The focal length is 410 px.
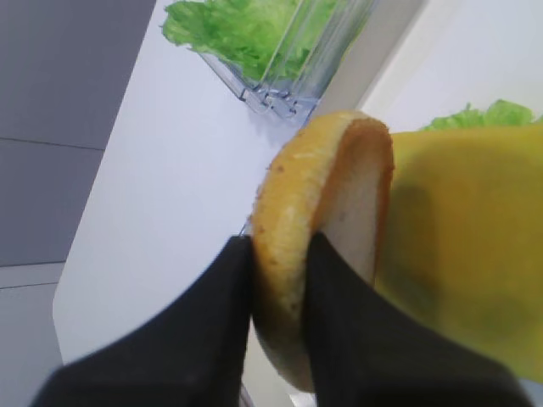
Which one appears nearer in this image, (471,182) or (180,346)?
(180,346)

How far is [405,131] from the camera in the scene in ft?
0.79

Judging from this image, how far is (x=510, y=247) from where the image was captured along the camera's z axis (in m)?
0.15

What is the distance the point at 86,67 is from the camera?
0.74m

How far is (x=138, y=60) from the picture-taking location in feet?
1.71

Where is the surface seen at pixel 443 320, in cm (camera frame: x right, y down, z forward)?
(6.7, 5.4, 16.5)

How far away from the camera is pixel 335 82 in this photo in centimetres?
25.5

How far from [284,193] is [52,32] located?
0.71m

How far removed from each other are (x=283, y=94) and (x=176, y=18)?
85 mm

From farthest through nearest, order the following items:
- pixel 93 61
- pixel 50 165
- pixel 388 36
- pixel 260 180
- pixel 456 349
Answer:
pixel 50 165 → pixel 93 61 → pixel 260 180 → pixel 388 36 → pixel 456 349

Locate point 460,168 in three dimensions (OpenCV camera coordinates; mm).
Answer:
(73, -6, 162)

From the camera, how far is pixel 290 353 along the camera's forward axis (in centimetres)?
11.2

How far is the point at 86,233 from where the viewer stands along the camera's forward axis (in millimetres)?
620

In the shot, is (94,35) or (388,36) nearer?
(388,36)

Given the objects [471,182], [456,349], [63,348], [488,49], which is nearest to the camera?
[456,349]

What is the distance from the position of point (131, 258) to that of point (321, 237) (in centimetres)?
43.8

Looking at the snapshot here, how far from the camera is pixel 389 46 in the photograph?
0.25 metres

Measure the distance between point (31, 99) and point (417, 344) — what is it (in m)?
0.81

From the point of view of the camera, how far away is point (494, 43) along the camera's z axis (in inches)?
8.21

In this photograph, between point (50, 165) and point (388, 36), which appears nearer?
point (388, 36)

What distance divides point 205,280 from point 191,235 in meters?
0.33

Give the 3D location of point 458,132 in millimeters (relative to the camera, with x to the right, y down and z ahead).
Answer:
(74, -20, 166)

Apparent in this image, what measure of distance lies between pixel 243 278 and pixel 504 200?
0.11 metres
